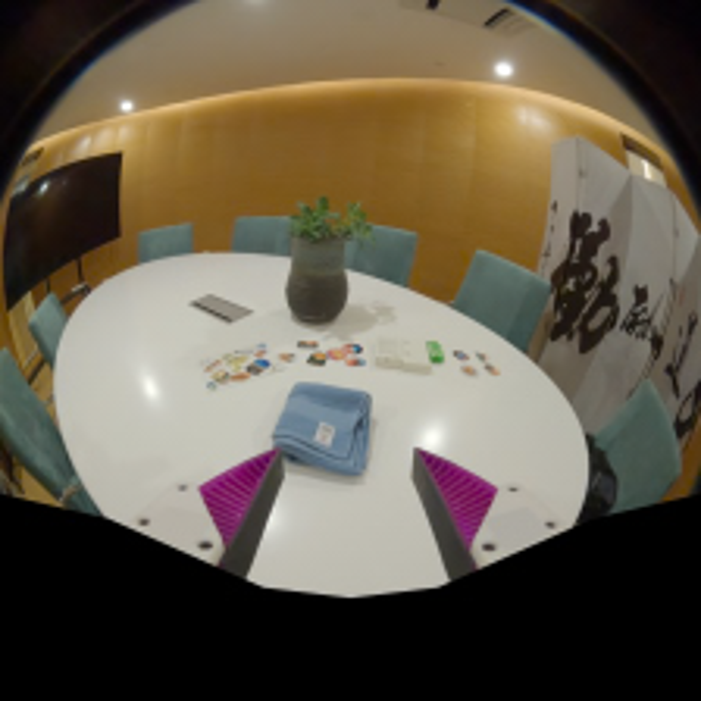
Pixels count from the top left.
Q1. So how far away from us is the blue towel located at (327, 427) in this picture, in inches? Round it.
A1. 19 inches.

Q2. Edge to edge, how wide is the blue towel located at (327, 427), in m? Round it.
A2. 0.17 metres.

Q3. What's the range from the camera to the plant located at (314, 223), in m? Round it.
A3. 0.68 metres.

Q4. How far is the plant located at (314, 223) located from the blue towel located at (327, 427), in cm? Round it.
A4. 52 centimetres.

